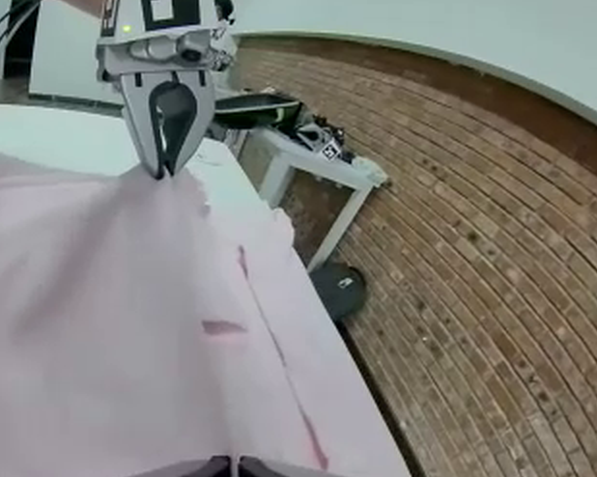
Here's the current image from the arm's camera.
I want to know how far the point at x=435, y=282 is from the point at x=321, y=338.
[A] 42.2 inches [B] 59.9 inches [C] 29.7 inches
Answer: [A]
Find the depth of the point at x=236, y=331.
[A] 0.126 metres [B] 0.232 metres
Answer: [B]
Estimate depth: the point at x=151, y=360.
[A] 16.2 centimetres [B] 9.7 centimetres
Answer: [A]
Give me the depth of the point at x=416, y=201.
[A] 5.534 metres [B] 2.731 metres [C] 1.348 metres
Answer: [C]
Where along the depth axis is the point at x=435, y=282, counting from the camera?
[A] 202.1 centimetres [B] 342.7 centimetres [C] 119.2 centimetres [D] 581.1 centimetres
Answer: [C]
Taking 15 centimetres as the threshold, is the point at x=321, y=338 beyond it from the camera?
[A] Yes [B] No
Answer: [A]
